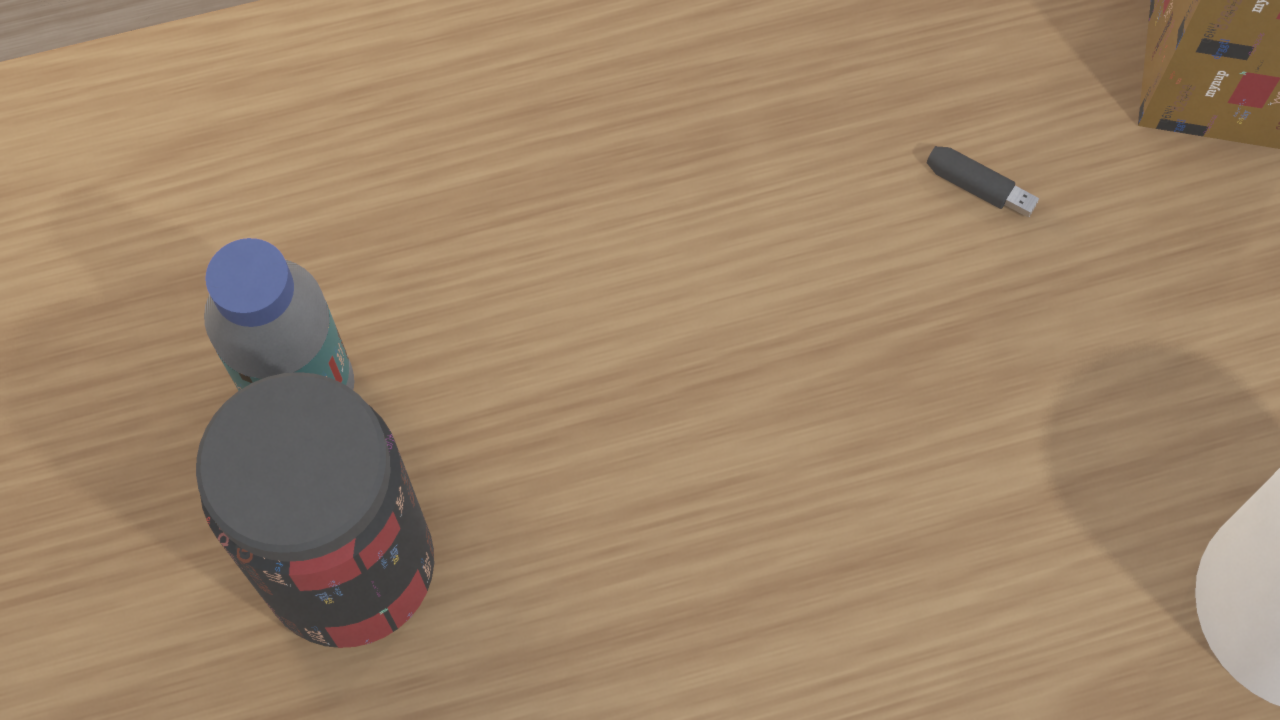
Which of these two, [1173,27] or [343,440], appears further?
[1173,27]

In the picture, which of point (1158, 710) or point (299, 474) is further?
point (1158, 710)

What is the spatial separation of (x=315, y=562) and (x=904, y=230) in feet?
1.02

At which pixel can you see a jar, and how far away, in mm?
[316,508], 620 mm

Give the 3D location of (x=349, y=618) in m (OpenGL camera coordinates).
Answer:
(-0.109, -0.097, -0.694)

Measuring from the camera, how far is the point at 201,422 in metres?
0.78

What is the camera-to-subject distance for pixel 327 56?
840mm

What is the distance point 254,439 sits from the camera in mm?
629

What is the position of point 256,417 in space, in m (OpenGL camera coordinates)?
(-0.131, -0.020, -0.632)

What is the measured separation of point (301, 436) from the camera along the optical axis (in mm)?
630

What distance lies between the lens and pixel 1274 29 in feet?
2.42

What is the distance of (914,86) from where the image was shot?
2.733 ft

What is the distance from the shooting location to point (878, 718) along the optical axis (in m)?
0.73

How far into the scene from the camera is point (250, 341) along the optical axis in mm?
692

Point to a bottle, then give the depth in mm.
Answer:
(270,316), 681 mm

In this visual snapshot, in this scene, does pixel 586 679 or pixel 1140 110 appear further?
pixel 1140 110

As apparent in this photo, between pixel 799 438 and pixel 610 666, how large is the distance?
0.405ft

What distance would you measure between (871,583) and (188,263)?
32.1 centimetres

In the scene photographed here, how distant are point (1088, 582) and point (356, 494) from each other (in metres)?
0.31
